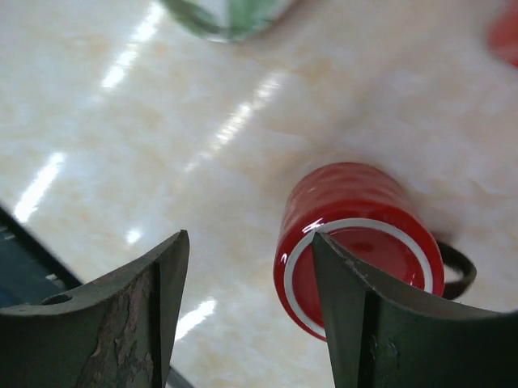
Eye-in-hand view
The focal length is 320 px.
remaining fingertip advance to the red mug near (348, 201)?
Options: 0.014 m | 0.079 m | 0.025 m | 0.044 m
0.014 m
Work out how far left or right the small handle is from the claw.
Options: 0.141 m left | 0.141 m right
0.141 m right
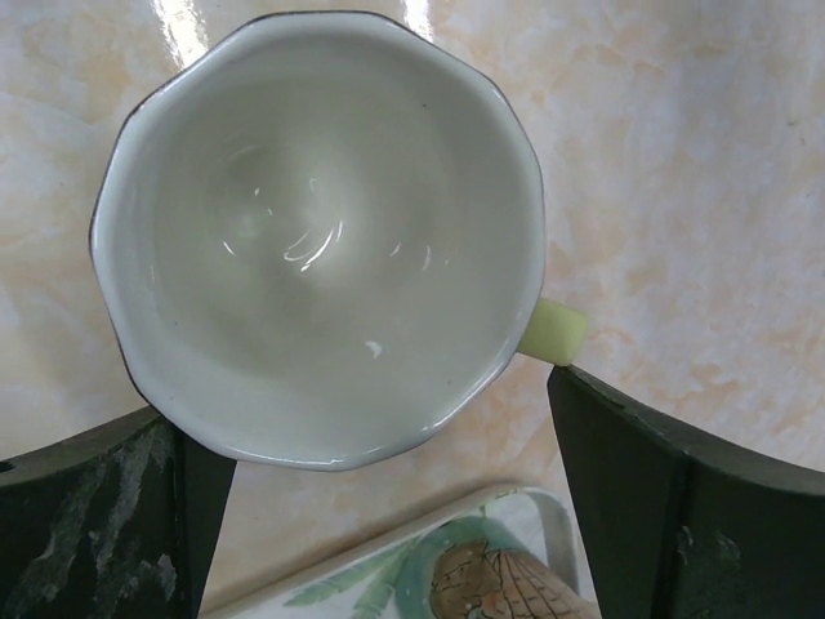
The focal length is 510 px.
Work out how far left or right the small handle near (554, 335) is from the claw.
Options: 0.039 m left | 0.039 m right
0.039 m right
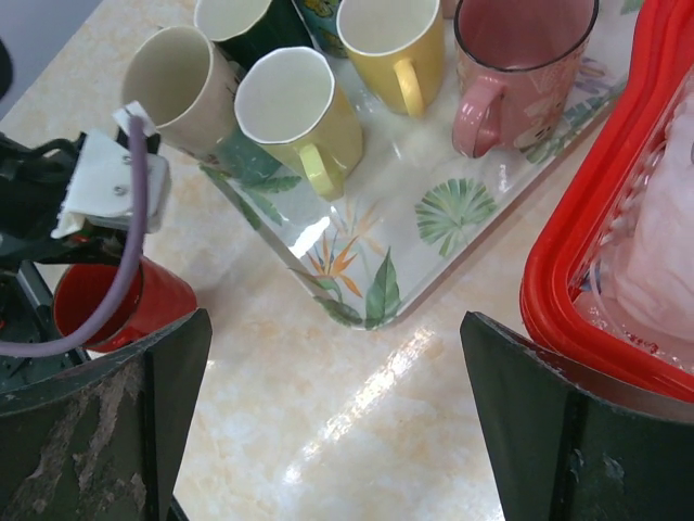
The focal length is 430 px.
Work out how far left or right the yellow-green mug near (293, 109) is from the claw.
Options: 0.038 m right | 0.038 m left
0.038 m left
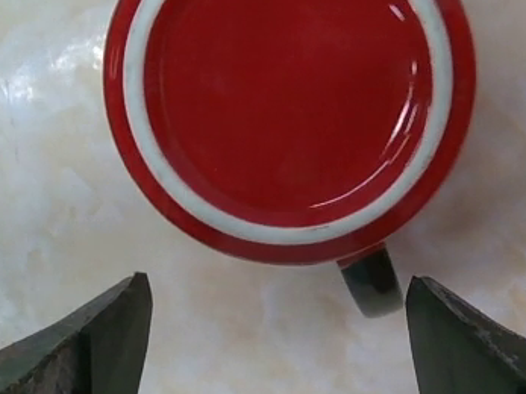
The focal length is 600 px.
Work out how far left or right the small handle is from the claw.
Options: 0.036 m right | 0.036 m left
0.036 m right
